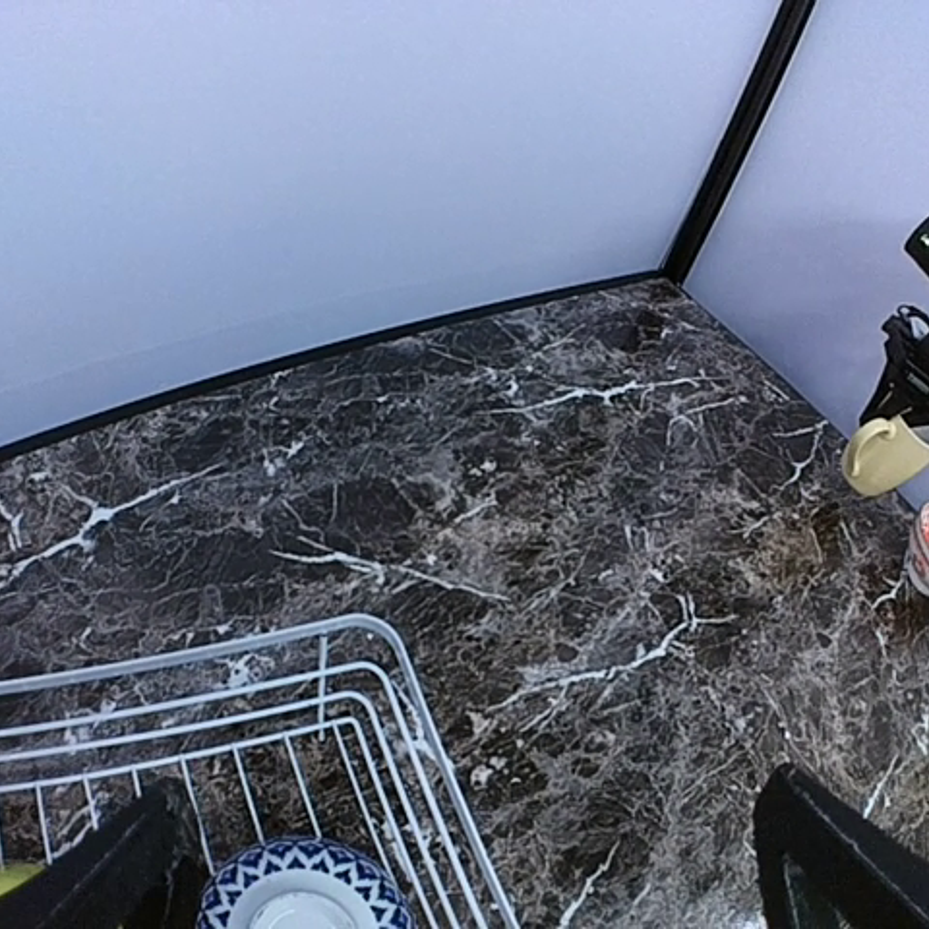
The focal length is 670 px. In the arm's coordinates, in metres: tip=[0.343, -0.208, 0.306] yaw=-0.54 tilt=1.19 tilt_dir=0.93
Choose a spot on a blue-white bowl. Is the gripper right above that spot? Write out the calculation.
Blue-white bowl: pixel (283, 881)
Spot straight below the gripper: (347, 926)
Offset right in the image ≈ -0.034 m
Offset up in the image ≈ 0.014 m
Image right, in the arm's axes = (cos(yaw), sin(yaw)) = (cos(-0.54), sin(-0.54)) = (0.858, -0.514)
Image up, in the arm's axes = (-sin(yaw), cos(yaw)) = (0.514, 0.858)
Move = offset right × image right + offset up × image up = -0.034 × (0.858, -0.514) + 0.014 × (0.514, 0.858) = (-0.022, 0.029) m
Goal = tip + move = (0.343, -0.208) + (-0.022, 0.029) = (0.321, -0.179) m
Length of the move = √((-0.022)² + 0.029²) = 0.036 m
Lined up (within 0.02 m)? 0.036 ≥ 0.02, so no
